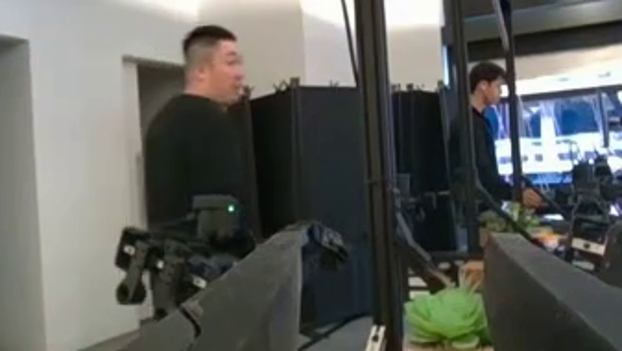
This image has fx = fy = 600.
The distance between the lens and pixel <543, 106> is 483 centimeters.
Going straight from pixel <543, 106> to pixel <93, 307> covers 378 centimeters.
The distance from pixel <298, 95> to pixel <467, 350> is 345 centimeters.
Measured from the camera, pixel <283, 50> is 478 centimeters away.
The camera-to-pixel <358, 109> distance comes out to 85 centimeters.
